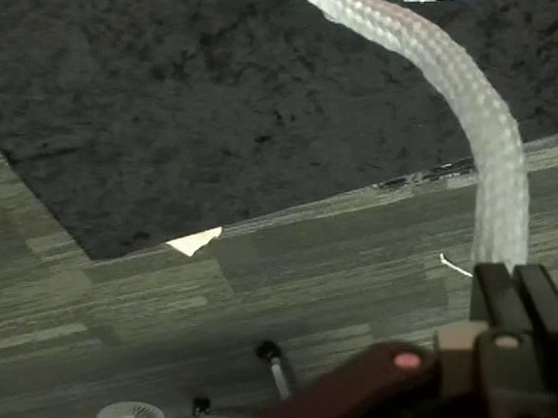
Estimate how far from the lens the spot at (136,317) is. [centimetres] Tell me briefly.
In this image, the depth of the spot at (136,317) is roughly 202.0 centimetres.
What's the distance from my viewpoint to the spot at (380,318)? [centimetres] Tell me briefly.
The spot at (380,318) has a depth from the camera of 206.8 centimetres.
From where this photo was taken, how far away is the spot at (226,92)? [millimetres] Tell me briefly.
The estimated depth of the spot at (226,92) from the camera is 566 millimetres.
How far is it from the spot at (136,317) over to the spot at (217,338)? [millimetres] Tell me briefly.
Measured point to point, the spot at (136,317) and the spot at (217,338) are 238 millimetres apart.
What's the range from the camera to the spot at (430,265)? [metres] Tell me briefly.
From where the picture was taken, the spot at (430,265) is about 1.910 metres away.
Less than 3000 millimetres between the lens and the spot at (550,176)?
yes
